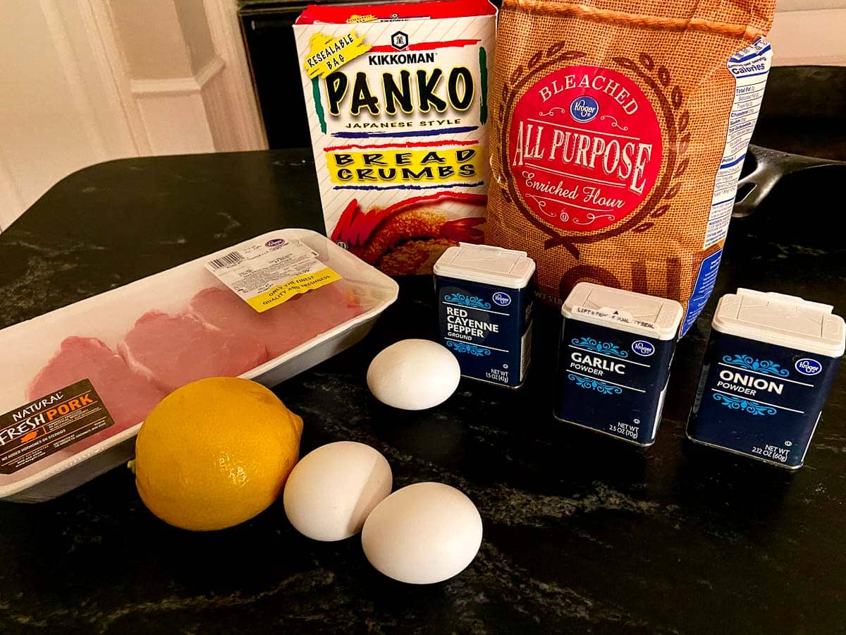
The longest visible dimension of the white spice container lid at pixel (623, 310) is 0.059 m.
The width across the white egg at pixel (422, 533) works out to 0.044 m.
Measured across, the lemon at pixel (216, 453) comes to 0.071 m.
